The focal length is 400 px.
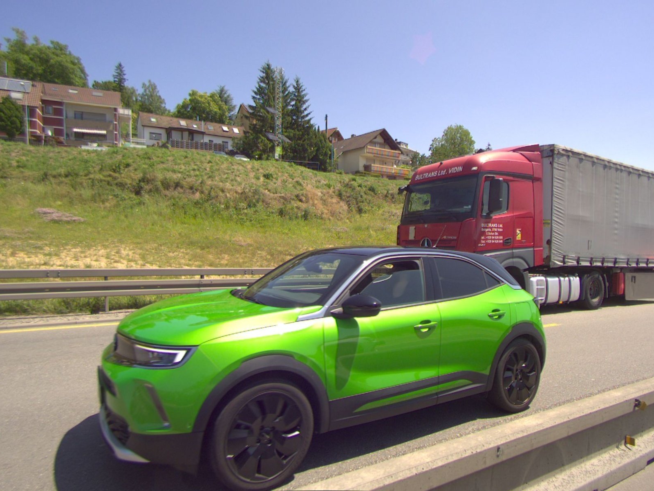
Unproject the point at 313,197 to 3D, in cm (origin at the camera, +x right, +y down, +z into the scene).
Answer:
(-119, -413, 3614)

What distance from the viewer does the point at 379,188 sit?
47.2 meters

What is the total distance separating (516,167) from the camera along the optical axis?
9.16 metres

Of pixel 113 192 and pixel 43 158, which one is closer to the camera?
pixel 113 192

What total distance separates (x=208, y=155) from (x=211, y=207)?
900 centimetres

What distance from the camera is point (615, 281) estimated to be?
12.4 meters

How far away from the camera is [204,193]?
31.0m

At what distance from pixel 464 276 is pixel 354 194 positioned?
127ft

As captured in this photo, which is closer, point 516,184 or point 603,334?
point 603,334

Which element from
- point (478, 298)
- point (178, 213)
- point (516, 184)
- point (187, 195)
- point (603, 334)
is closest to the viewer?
point (478, 298)

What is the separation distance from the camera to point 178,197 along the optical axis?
2973cm

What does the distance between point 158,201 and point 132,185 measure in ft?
14.2

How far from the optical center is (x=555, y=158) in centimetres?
1011

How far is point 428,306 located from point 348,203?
119 ft

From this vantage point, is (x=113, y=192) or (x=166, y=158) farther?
(x=166, y=158)

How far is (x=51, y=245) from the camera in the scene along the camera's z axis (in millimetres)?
17291

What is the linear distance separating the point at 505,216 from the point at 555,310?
5.16m

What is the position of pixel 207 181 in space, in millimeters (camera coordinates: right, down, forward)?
(-9571, -4870, 32200)

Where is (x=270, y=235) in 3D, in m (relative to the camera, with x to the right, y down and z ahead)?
(-3.24, -0.54, 23.11)

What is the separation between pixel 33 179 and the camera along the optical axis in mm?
28776

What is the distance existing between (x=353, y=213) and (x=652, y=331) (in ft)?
102

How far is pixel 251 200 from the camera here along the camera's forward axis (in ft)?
102

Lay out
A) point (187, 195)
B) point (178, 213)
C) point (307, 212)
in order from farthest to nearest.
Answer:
point (307, 212), point (187, 195), point (178, 213)
